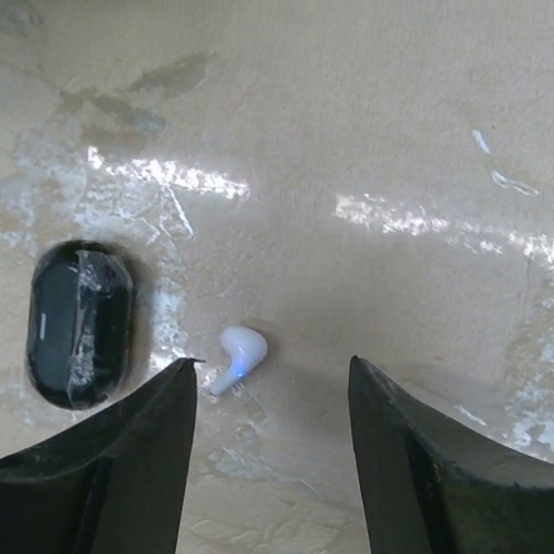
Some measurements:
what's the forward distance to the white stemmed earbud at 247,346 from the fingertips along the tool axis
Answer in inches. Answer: 1.2
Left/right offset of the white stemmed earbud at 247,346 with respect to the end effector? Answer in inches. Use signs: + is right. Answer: -0.4
